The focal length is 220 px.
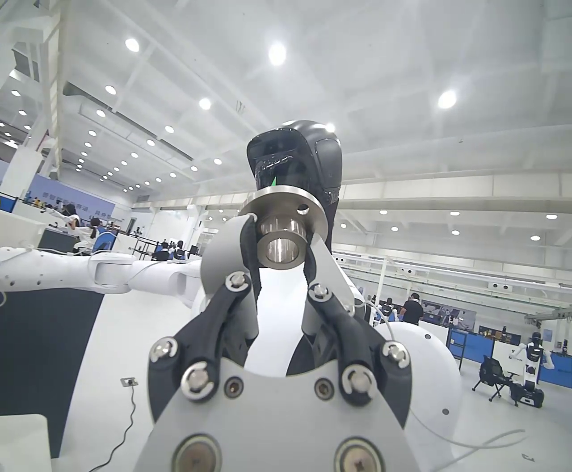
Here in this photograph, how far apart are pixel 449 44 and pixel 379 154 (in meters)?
2.88

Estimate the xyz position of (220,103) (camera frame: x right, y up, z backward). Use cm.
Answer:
(-156.4, 359.7, -557.1)

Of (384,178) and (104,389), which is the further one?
(384,178)

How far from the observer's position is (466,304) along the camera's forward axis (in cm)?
712.5

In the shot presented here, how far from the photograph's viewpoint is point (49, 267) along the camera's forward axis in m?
0.45

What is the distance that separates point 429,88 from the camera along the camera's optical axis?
13.214 ft

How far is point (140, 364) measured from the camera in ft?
6.69

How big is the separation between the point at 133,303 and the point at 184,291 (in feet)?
13.49

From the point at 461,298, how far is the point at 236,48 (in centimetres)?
989.4

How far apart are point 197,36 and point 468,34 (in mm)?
5002

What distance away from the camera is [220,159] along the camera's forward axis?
7866mm

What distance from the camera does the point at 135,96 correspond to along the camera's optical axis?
5.94 meters

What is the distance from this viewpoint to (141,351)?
2288mm

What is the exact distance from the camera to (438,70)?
3.68 meters

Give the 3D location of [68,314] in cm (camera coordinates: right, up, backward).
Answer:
(-98.2, -35.6, -93.4)

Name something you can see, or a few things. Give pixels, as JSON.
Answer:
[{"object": "flange", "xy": [282, 200]}]

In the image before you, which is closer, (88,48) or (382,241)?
(88,48)

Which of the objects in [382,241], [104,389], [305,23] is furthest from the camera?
[382,241]
